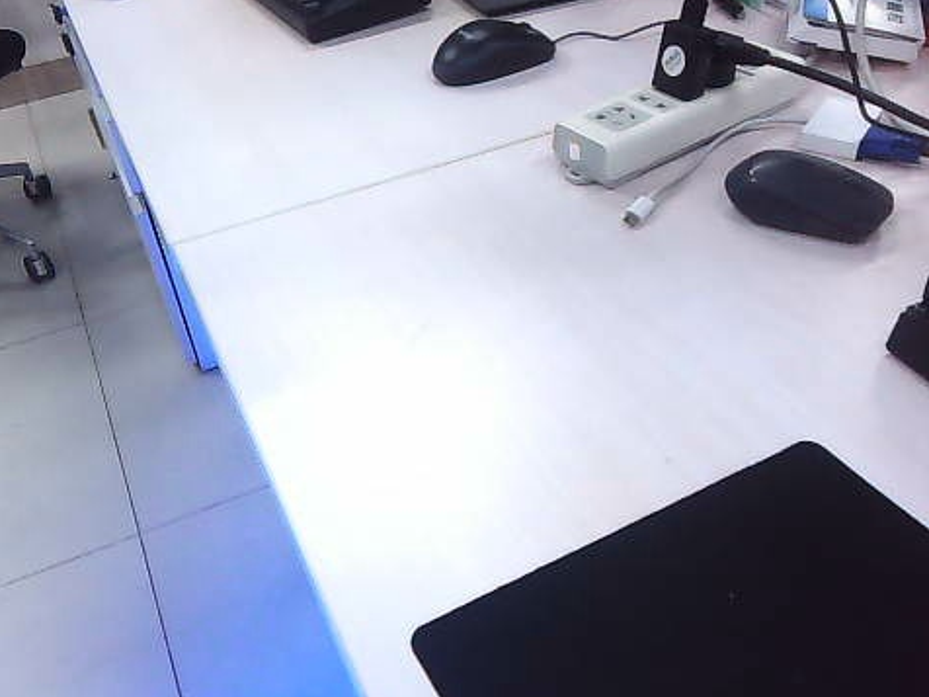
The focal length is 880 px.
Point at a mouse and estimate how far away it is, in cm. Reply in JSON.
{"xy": [808, 194], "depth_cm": 54.4}
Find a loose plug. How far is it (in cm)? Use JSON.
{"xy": [646, 207], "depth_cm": 58.5}
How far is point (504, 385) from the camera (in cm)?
48.2
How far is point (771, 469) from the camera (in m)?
0.420
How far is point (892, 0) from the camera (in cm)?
72.5
